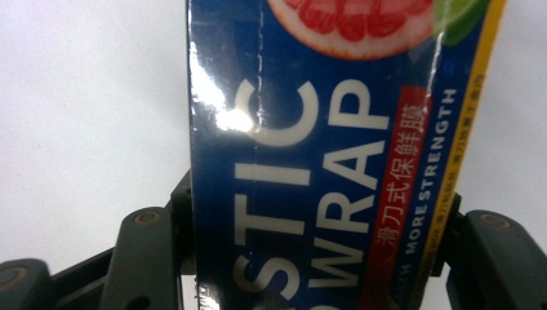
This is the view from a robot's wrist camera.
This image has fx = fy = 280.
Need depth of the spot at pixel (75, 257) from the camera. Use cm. Somewhere near 13.0 centimeters.
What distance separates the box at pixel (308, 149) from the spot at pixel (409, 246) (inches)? Approximately 1.3 inches.
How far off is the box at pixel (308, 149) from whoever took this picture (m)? It's 0.059 meters away.
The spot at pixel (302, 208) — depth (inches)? Estimated at 2.5 inches.
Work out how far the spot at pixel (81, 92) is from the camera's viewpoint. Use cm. I'd say 10.5 centimeters.
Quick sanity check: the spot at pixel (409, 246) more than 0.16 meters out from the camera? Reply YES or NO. NO
